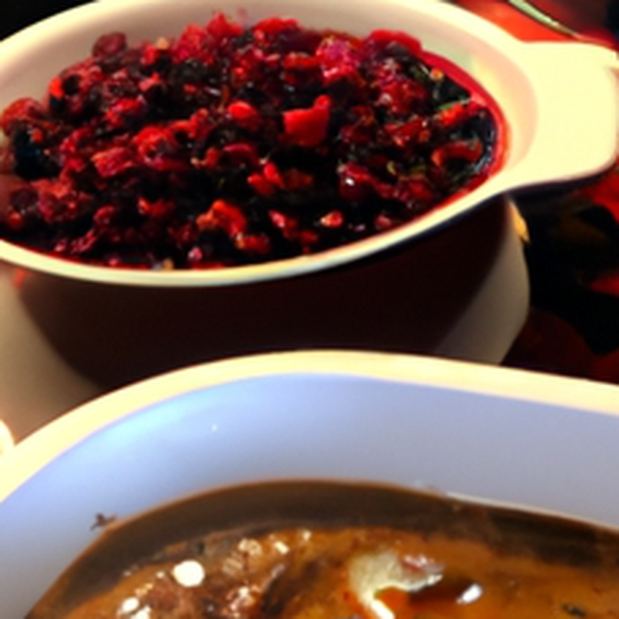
the white rimmed dish near 505,66 z-depth	21.4 inches
